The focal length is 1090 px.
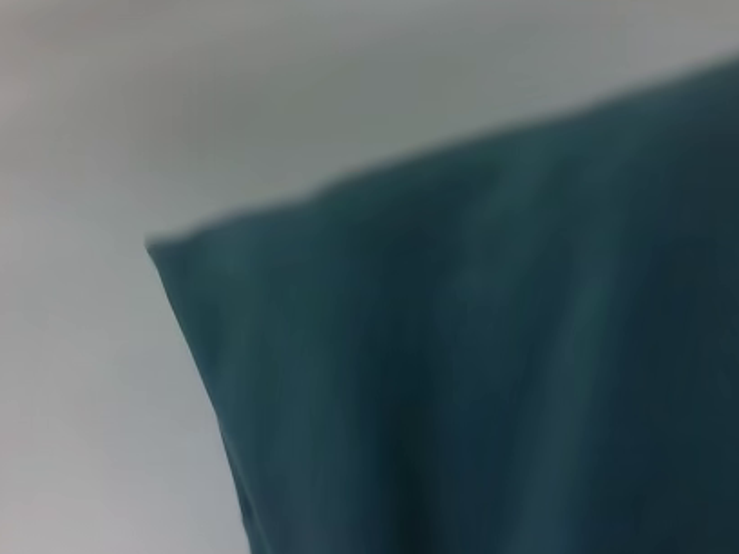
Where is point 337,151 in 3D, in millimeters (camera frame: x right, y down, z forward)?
(-11, -44, 381)

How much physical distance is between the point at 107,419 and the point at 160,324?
0.117 ft

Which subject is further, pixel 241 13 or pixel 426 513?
pixel 241 13

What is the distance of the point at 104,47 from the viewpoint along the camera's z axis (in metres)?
0.448

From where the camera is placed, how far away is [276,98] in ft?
1.332

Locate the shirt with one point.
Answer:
[580, 422]

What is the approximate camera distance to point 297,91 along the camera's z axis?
1.329ft

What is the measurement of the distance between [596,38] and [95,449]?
0.220 metres

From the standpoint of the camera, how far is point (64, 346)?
0.354 m

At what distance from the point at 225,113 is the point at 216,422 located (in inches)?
5.26

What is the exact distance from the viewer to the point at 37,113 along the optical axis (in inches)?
16.91

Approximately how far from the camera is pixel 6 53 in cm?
45.8

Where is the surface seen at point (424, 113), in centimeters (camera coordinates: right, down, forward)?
(1.9, -5.7, 38.3)

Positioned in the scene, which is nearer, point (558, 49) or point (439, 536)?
point (439, 536)

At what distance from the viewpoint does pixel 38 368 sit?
35.1 centimetres

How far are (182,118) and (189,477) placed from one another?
6.00 inches

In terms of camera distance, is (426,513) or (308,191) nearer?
(426,513)

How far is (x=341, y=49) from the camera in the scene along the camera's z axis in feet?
1.359
